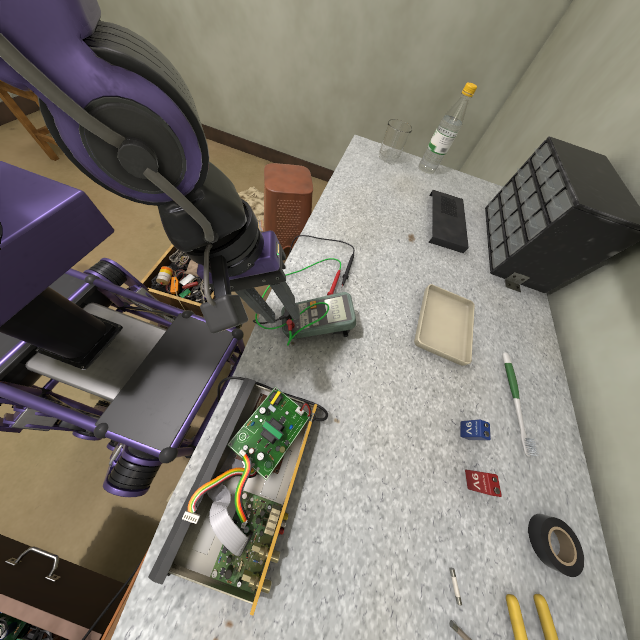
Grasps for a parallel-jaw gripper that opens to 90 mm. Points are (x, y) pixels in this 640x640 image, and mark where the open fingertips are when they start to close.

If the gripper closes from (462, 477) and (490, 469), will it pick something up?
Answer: Yes

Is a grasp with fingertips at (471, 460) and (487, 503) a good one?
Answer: Yes

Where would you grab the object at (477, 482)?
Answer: [[461, 466], [496, 497]]

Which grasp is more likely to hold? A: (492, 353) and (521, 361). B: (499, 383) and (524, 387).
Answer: B

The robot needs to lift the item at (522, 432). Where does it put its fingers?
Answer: [[497, 384], [528, 393]]

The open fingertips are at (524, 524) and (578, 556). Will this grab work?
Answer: Yes

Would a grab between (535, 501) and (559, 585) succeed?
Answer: Yes

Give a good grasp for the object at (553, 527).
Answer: [[546, 506], [557, 581]]

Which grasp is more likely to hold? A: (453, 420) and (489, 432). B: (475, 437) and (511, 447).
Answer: A

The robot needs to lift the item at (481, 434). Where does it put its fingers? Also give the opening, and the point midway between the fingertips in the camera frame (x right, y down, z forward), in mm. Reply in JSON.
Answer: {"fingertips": [[462, 407], [480, 454]], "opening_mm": 71, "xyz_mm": [249, 181, 373]}

